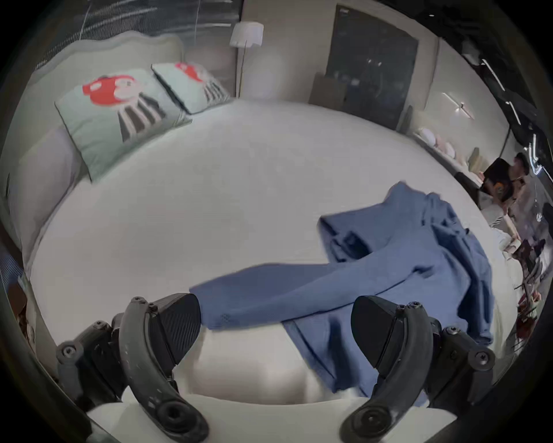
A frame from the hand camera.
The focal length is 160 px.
Input: Depth reading at the point at (x=268, y=86)? Report lengths in m. Roughly is fine. Tell me briefly.
Output: Depth: 2.0 meters.
Input: How far is the point at (x=360, y=180) from where the picture was taken? Report lengths in m. Roughly is fine. Tell me briefly.
Output: Somewhere near 0.3 meters.
Input: At what distance from the camera does the point at (x=271, y=93) appear? Report lengths in m. Roughly is fine. Tell me briefly.
Output: Looks like 2.0 meters.
Input: If I'm looking through this camera, how far away is the point at (x=342, y=104)? Report lengths in m. Roughly is fine. Tell me briefly.
Output: Maybe 1.4 meters.
Input: At what distance from the camera does the point at (x=290, y=83) appear? Report lengths in m. Roughly is fine. Answer in a sentence.
Output: I'd say 1.9 meters.
Input: Would you say the point at (x=208, y=284) sits under 0.09 meters away from the camera?
Output: nope
Input: Please compute the straight-line distance between the point at (x=180, y=288) and the point at (x=268, y=86). Report lengths in m. Roughly is fine. Answer in a sentence.
Output: I'd say 2.8 meters.
Input: I'm checking: the point at (x=180, y=288) further than 0.059 meters from the camera?
Output: yep
